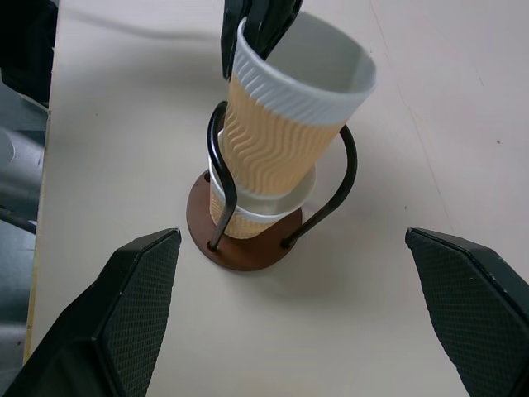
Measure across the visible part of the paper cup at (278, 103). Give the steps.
Actual size ≈ 5.6 cm
Edges: (229, 96), (351, 114)
Size in the image = √((351 − 229)² + (114 − 96)²) = 123 px
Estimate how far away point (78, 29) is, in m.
0.33
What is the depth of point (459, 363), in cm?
7.7
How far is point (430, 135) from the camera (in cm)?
39.8
